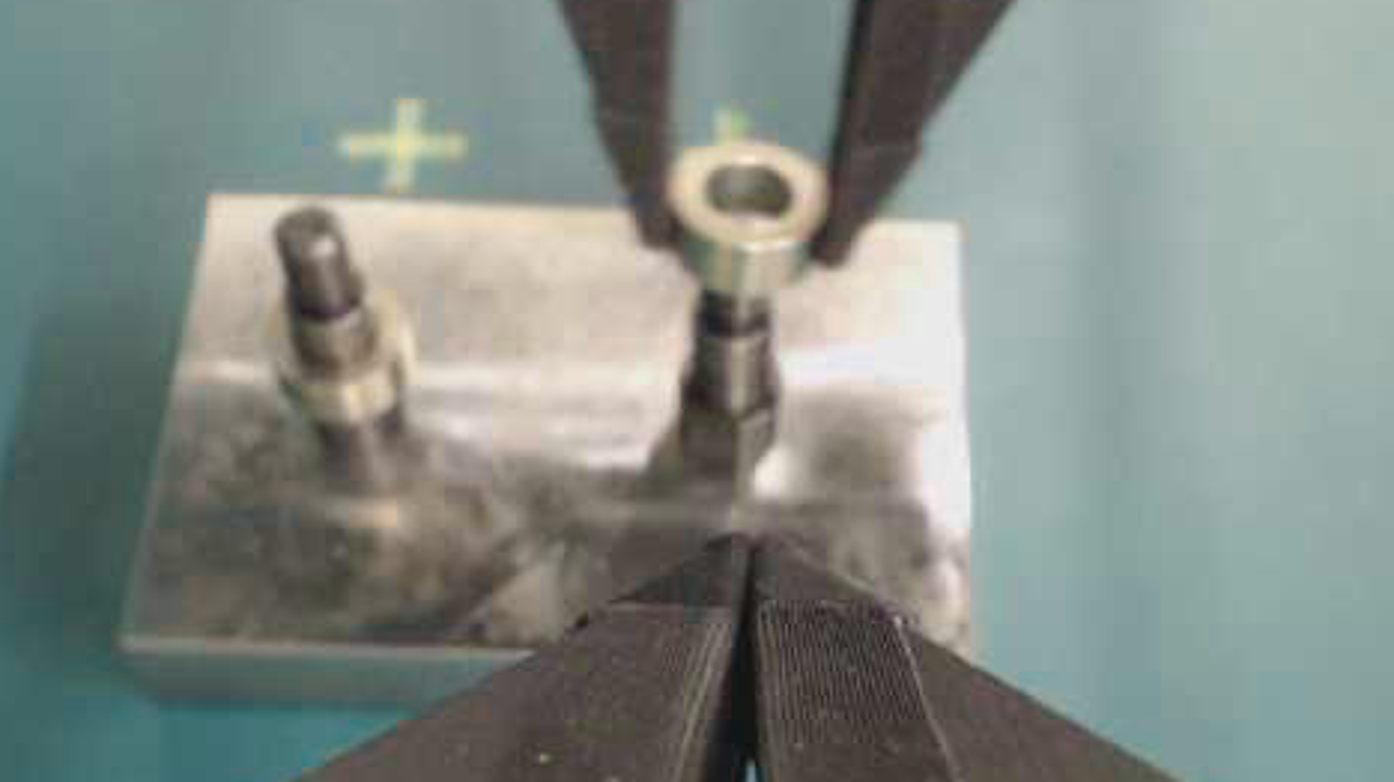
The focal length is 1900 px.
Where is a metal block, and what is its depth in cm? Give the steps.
Location: (305, 571)
Opposite edges: (161, 446), (967, 469)
Span in pixels = √((967 − 161)² + (469 − 446)²) = 806 px
Actual span ≈ 14.5 cm
Depth = focal length × actual span / span in pixels = 1900 × 14.5 / 806 = 34.2 cm
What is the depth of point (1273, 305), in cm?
39.1
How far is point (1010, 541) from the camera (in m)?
0.362
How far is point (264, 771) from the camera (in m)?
0.336
